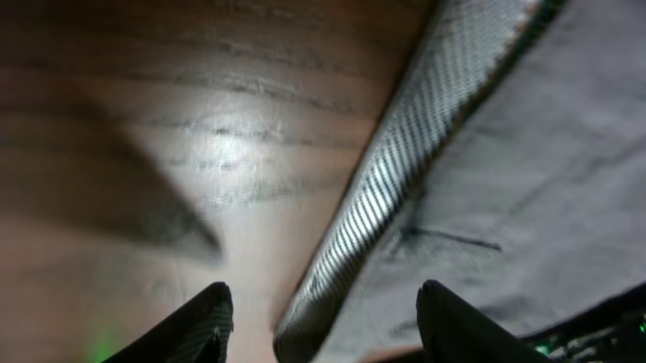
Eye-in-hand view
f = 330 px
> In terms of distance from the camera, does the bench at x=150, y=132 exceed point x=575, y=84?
no
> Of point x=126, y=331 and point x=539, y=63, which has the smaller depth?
point x=539, y=63
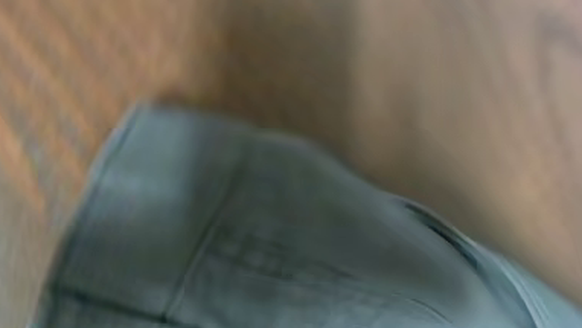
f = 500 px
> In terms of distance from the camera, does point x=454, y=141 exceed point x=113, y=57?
yes
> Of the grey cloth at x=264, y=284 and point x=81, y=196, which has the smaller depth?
point x=81, y=196
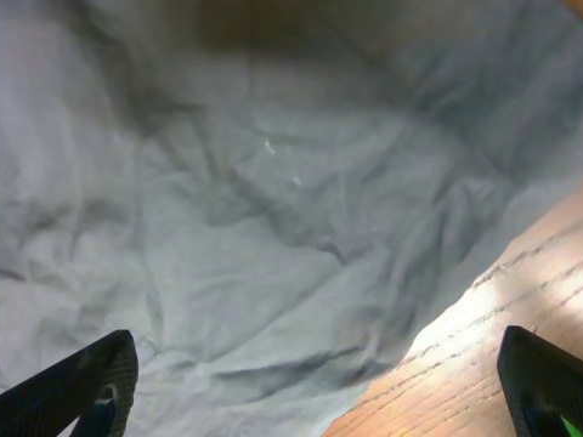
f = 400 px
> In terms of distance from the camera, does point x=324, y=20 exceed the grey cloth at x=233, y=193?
no
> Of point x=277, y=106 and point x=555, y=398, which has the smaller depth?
point x=555, y=398
